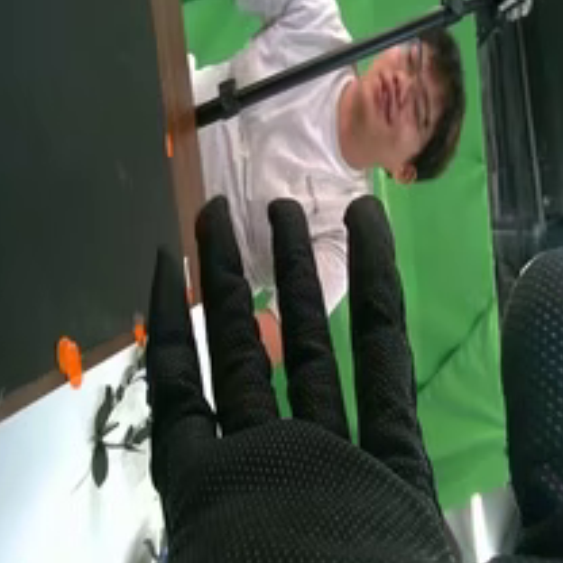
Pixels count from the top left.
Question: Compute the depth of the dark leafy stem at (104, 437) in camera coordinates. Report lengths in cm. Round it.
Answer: It's roughly 23 centimeters from the lens.

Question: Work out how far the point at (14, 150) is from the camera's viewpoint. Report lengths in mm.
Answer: About 182 millimeters from the camera.

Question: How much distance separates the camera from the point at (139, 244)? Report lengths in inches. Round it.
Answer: About 12 inches.

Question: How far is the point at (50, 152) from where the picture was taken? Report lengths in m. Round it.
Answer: Roughly 0.21 meters.

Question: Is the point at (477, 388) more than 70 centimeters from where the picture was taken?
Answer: yep

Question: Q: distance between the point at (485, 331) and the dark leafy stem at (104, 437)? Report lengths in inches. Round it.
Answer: Estimated: 70 inches.

